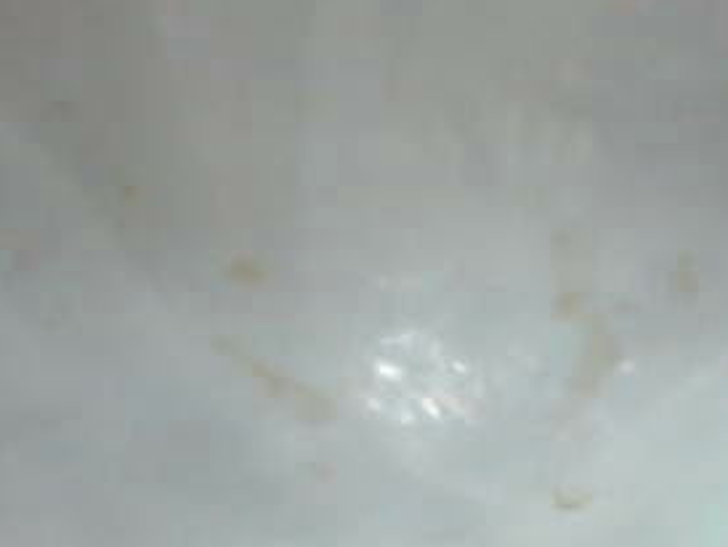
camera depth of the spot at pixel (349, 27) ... 7.9 cm
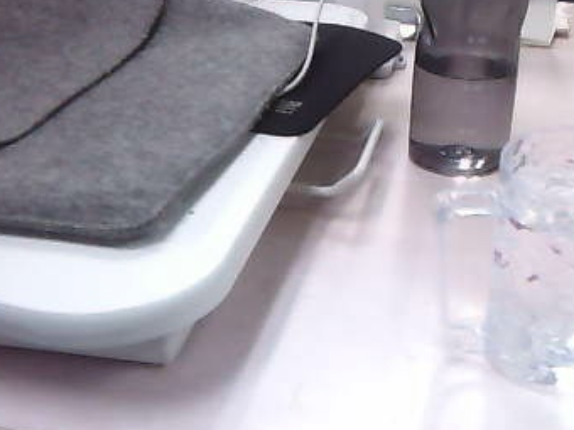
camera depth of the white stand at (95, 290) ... 31.0 cm
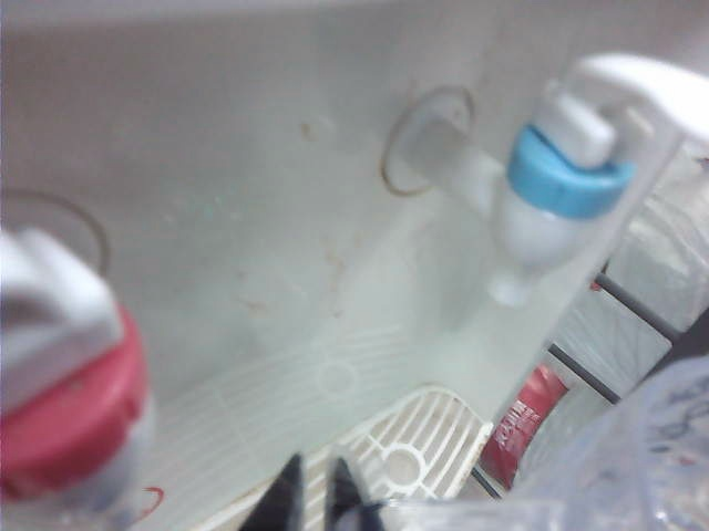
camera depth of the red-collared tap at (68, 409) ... 5.5 cm
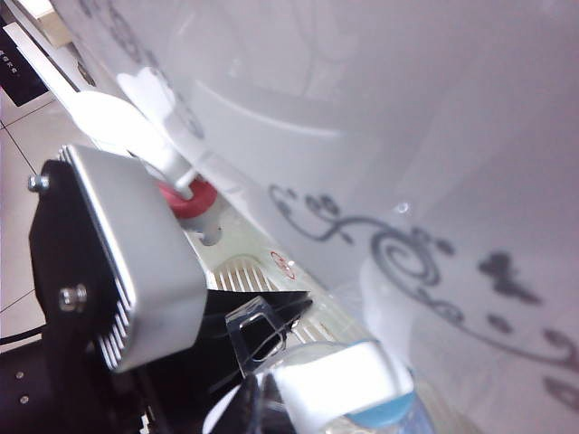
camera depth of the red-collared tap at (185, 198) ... 16.9 cm
